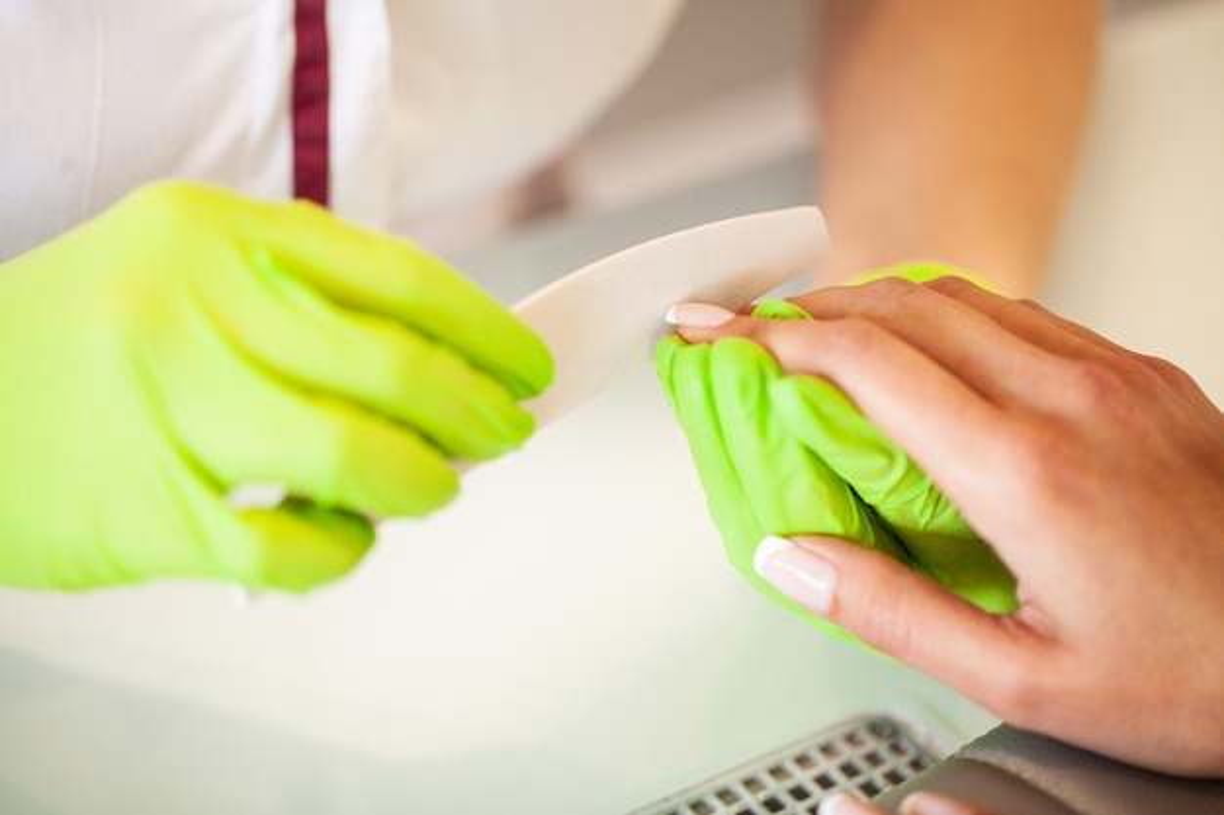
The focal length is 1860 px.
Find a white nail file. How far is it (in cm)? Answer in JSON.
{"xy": [638, 301], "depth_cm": 38.3}
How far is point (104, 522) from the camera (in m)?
0.346
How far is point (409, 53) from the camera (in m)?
0.489
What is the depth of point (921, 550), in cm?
39.2
